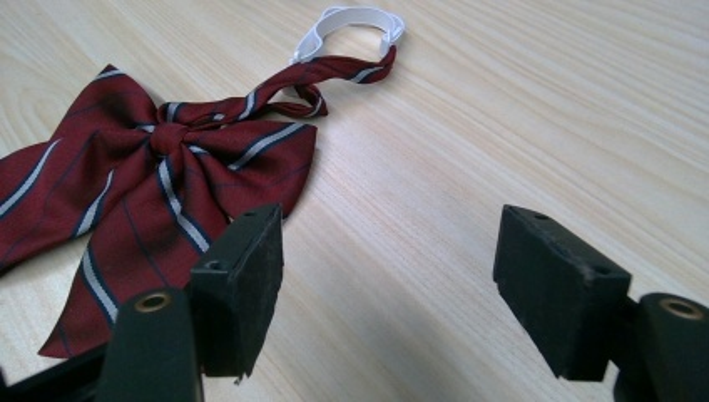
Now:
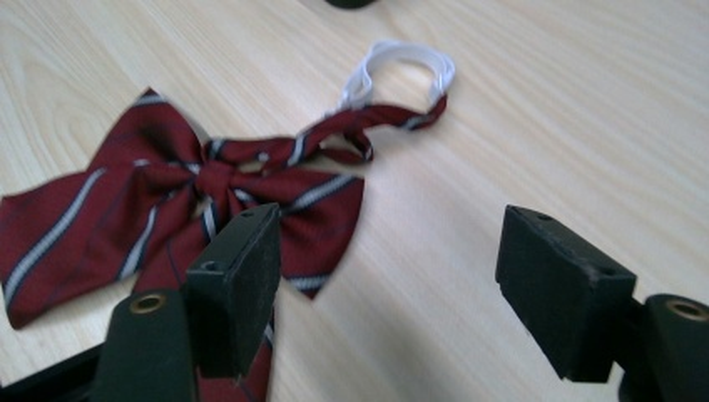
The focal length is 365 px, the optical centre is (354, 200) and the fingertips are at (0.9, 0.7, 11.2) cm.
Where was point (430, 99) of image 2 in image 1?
[382, 54]
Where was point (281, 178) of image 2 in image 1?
[233, 130]
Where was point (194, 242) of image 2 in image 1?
[151, 196]
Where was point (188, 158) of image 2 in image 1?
[144, 121]
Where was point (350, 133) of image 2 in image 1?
[300, 85]
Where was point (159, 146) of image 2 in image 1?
[117, 114]
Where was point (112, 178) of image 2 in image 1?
[71, 144]
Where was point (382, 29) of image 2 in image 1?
out of view
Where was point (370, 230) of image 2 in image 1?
[324, 175]
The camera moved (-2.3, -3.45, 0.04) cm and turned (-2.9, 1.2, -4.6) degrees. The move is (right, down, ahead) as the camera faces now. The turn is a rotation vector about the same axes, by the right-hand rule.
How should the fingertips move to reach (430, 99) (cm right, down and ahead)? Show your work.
In image 1: (382, 54)
Lens distortion: small
Without the rotation = (382, 54) rotated by (2.9, -1.2, 4.6) degrees = (387, 35)
Disparity in y = 35 - 99 = -64 px
Pixels from centre = 35 - 200 = -165 px
Depth = (focal length * move down - pixels from centre * move ahead) / disparity = (365 * (-3.45) - (-165) * 0.04) / (-64) = (-1259.25 - (-6.6)) / (-64) = -1252.65 / (-64) = 19.6 cm
Right of the camera = (x - centre x) * depth / focal length = (430 - 354) * 19.6 / 365 = 4.1 cm
Down from the camera = (y - centre y) * depth / focal length = (99 - 200) * 19.6 / 365 = -5.4 cm
From the fingertips = (right, down, depth) - fingertips = (4.1, -5.4, 19.6) - (0.9, 0.7, 11.2) = (3.2, -6.1, 8.4) cm
Between the fingers? no
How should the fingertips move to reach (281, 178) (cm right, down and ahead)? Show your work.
In image 1: (233, 130)
Lens distortion: small
Without the rotation = (233, 130) rotated by (2.9, -1.2, 4.6) degrees = (230, 100)
Disparity in y = 100 - 178 = -78 px
Pixels from centre = 100 - 200 = -100 px
Depth = (focal length * move down - pixels from centre * move ahead) / disparity = (365 * (-3.45) - (-100) * 0.04) / (-78) = (-1259.25 - (-4)) / (-78) = -1255.25 / (-78) = 16.1 cm
Right of the camera = (x - centre x) * depth / focal length = (281 - 354) * 16.1 / 365 = -3.2 cm
Down from the camera = (y - centre y) * depth / focal length = (178 - 200) * 16.1 / 365 = -1.0 cm
From the fingertips = (right, down, depth) - fingertips = (-3.2, -1.0, 16.1) - (0.9, 0.7, 11.2) = (-4.1, -1.7, 4.9) cm
Between the fingers? no
